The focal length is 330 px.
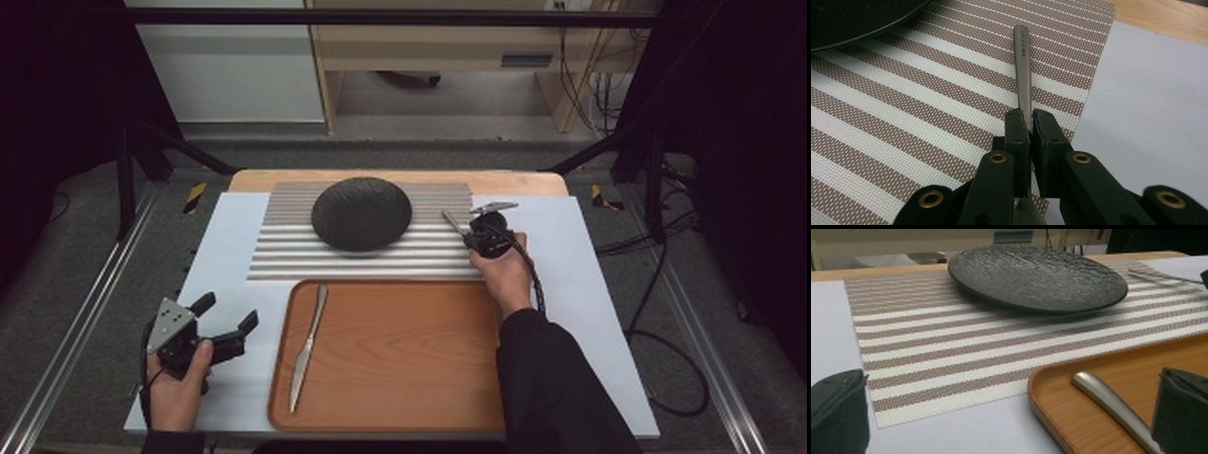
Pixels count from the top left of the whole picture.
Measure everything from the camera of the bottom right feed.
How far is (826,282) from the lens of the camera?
0.355m

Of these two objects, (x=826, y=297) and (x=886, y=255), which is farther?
(x=886, y=255)

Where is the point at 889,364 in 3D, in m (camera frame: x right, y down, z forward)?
(-0.092, 0.018, 0.240)

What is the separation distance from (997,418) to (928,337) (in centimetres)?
10.9

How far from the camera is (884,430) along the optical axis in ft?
0.606

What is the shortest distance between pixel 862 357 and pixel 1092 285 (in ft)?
0.914

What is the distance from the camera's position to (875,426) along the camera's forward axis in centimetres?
18.7

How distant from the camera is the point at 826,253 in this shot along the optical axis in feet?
4.080

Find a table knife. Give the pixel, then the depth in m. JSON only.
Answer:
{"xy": [1120, 415], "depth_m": 0.215}

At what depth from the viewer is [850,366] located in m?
0.231

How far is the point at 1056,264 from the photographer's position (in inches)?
17.98

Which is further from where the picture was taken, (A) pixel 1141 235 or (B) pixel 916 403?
(A) pixel 1141 235

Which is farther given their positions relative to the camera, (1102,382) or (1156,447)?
(1102,382)

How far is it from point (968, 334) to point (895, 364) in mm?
76

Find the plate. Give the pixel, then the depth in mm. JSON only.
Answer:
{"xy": [1039, 277], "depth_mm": 421}

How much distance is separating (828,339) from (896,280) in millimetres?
143

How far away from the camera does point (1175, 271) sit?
542 millimetres

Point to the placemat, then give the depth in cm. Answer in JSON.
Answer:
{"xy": [956, 348], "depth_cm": 27.1}

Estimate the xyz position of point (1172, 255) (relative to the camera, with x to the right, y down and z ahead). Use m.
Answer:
(0.318, -0.168, 0.686)

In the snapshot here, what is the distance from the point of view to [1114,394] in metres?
0.231

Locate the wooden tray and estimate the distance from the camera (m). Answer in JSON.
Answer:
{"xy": [1075, 409], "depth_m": 0.220}
